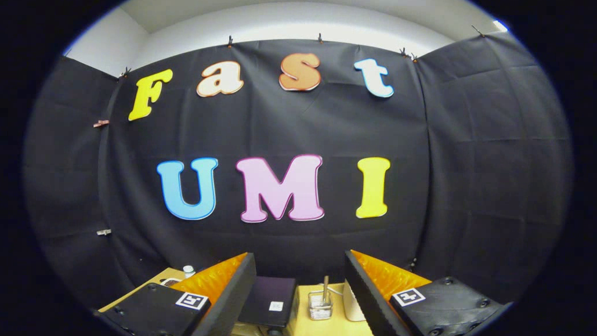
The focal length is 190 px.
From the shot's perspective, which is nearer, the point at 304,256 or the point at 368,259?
the point at 368,259

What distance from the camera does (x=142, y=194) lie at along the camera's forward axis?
723mm

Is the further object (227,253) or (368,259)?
(227,253)

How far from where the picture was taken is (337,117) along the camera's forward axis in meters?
0.821

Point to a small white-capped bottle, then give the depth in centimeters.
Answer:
[188, 271], 60.1 centimeters

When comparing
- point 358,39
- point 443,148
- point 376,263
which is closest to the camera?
point 376,263

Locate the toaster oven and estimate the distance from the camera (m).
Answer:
(268, 310), 0.326 m

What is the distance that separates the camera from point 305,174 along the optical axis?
80.5 centimetres

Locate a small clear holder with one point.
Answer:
[320,306]

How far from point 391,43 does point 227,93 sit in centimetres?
109.3

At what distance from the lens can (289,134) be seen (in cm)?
80.6

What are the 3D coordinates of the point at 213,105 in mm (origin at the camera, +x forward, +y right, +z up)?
(788, -396, 341)

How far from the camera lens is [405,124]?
835 millimetres

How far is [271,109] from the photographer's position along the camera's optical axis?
0.798 metres

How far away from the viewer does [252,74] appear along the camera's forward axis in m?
0.793

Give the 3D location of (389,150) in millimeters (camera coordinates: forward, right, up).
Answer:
(826, 427, 101)

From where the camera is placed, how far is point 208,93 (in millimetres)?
791

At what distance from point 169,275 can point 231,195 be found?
2.017 ft

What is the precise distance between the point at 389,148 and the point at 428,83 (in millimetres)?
539

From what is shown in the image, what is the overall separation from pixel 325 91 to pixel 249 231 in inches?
32.17
